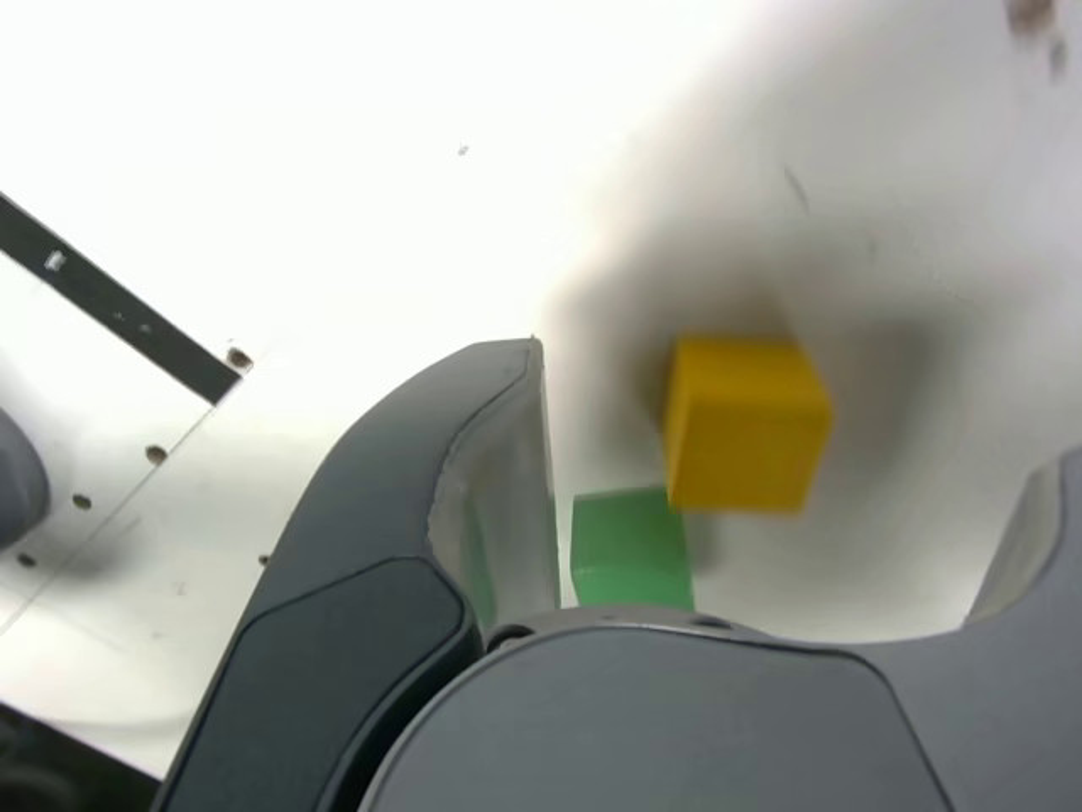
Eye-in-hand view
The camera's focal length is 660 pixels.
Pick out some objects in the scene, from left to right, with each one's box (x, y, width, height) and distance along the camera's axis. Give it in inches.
green cube: [571, 487, 122, 124], 8.9 in
yellow cube: [664, 337, 168, 176], 7.3 in

